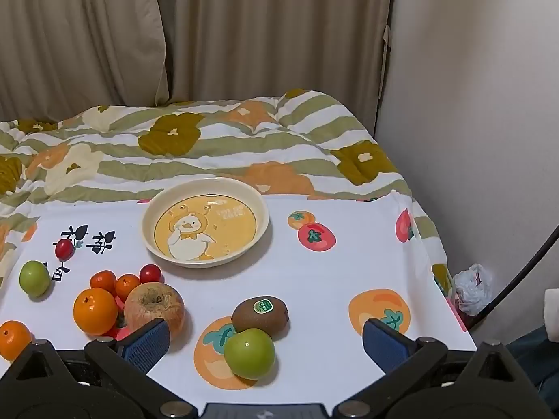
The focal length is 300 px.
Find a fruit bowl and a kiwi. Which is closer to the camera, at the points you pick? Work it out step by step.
Fruit bowl: at (206, 222), depth ~ 48.1 cm
Kiwi: at (267, 314), depth ~ 33.3 cm
Depths: 33.3 < 48.1
Closer to the camera: kiwi
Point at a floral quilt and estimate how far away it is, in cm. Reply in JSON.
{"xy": [298, 141], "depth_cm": 95.6}
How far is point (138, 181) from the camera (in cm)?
89.6
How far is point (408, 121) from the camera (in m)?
1.120
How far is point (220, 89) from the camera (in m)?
1.326
